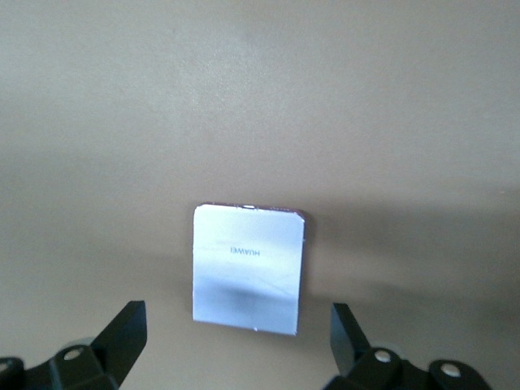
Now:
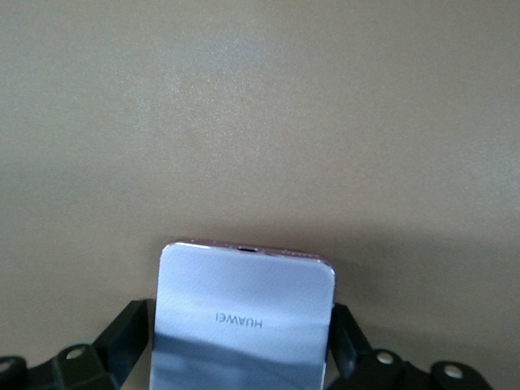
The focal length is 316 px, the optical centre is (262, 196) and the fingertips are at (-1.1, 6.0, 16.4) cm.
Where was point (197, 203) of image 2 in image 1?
[216, 179]
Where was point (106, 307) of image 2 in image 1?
[161, 249]
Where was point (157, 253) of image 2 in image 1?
[191, 212]
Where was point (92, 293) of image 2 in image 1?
[151, 240]
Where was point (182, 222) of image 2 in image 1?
[206, 191]
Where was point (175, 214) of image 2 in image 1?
[201, 186]
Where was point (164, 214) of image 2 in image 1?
[194, 186]
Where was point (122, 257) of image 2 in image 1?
[168, 216]
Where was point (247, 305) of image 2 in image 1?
[249, 242]
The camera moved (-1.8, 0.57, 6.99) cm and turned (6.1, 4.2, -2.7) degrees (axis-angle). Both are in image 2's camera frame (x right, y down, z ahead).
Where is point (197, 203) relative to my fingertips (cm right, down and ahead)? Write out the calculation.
In image 1: (216, 179)
Lens distortion: small
With the camera's turn undone = (216, 179) rotated by (-6.1, -4.2, 2.7) degrees = (192, 210)
Disparity in y = 210 - 203 = 7 px, too small to triangulate
Depth: about 14.5 cm
Right of the camera = (x - centre x) * depth / focal length = (197 - 262) * 14.5 / 316 = -3.0 cm
Down from the camera = (y - centre y) * depth / focal length = (203 - 196) * 14.5 / 316 = 0.3 cm
From the fingertips = (right, down, depth) - fingertips = (-3.0, 0.3, 14.5) - (-1.1, 6.0, 16.4) = (-1.9, -5.7, -1.9) cm
Between the fingers? no
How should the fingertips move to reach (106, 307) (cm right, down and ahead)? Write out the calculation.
In image 1: (161, 249)
Lens distortion: small
With the camera's turn undone = (161, 249) rotated by (-6.1, -4.2, 2.7) degrees = (129, 281)
Disparity in y = 281 - 307 = -26 px
Pixels from centre = 281 - 196 = 85 px
Depth = (focal length * move down - pixels from centre * move ahead) / disparity = (316 * 0.57 - 85 * 6.99) / (-26) = (180.12 - 594.15) / (-26) = -414.03 / (-26) = 15.9 cm
Right of the camera = (x - centre x) * depth / focal length = (106 - 262) * 15.9 / 316 = -7.8 cm
Down from the camera = (y - centre y) * depth / focal length = (307 - 196) * 15.9 / 316 = 5.6 cm
From the fingertips = (right, down, depth) - fingertips = (-7.8, 5.6, 15.9) - (-1.1, 6.0, 16.4) = (-6.7, -0.4, -0.5) cm
Between the fingers? no
